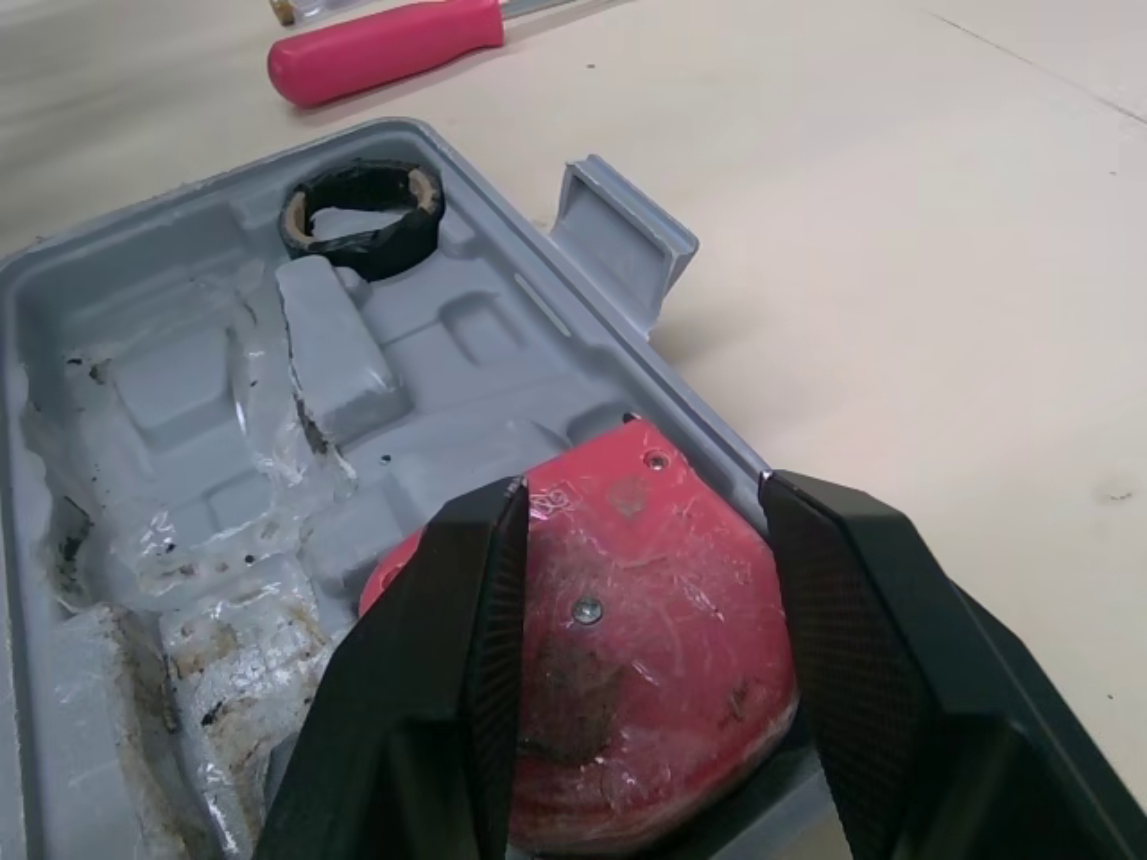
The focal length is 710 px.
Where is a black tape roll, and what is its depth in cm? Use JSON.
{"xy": [371, 187], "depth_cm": 19.8}
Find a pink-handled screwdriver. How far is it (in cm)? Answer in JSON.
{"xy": [368, 52], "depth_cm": 25.8}
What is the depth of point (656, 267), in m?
0.14
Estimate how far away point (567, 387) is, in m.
0.15
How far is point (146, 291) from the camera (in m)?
0.19
